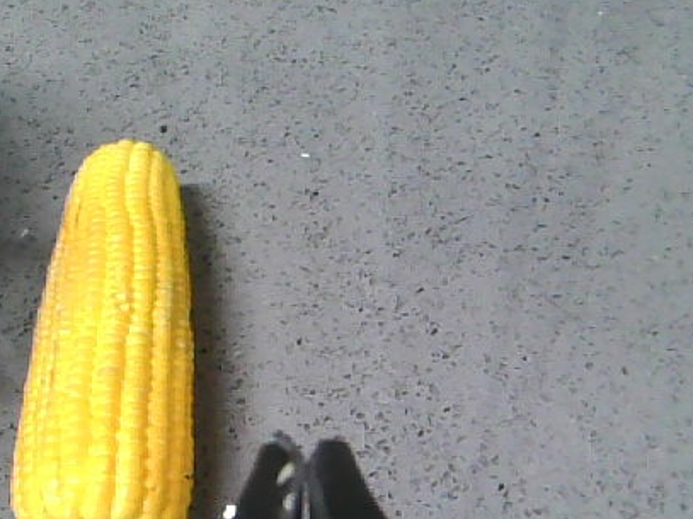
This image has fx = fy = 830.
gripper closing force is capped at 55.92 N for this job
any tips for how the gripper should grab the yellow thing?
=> grip across its narrow width
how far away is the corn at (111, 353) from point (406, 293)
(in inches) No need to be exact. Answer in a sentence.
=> It comes to 5 inches.
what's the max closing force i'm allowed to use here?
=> 55.92 N
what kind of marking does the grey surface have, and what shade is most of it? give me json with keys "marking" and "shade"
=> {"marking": "speckles", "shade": "dark"}
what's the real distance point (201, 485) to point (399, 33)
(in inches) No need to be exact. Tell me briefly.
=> Roughly 10 inches.
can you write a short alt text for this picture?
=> a yellow ear of corn lies on a speckled grey surface, with dark gripper tips at the bottom edge.
